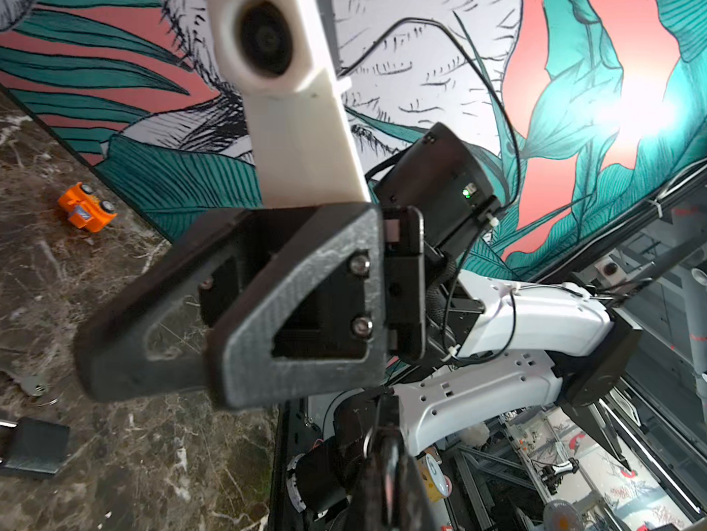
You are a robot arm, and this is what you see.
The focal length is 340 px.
[request] Sweeping right in the camera image, does the gripper travel away from or toward the dark padlock?
[reply] Away from.
[request] Could the gripper sweep through the whole left half of the photo and hit the key at <30, 383>?
[reply] Yes.
